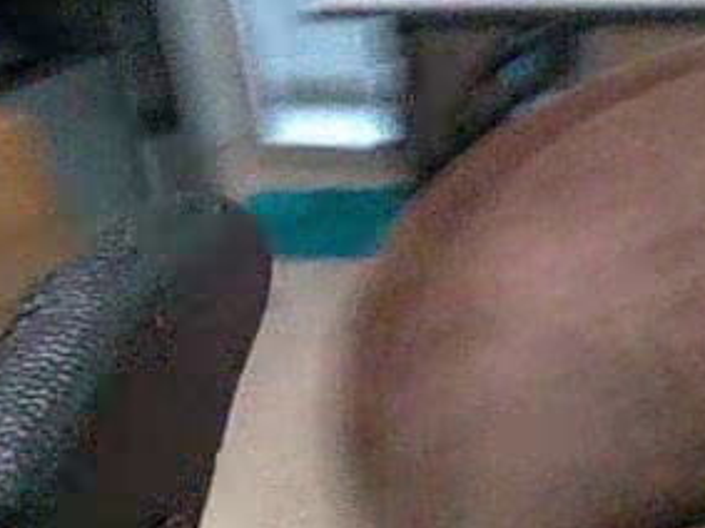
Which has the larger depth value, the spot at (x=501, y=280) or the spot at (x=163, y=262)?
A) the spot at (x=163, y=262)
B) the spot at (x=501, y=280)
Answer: B) the spot at (x=501, y=280)
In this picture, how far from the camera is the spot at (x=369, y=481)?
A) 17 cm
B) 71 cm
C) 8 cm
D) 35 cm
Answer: B) 71 cm
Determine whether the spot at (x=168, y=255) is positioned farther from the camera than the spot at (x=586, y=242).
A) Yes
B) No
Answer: B) No
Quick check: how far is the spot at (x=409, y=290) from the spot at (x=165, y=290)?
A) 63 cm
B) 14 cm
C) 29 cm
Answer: A) 63 cm
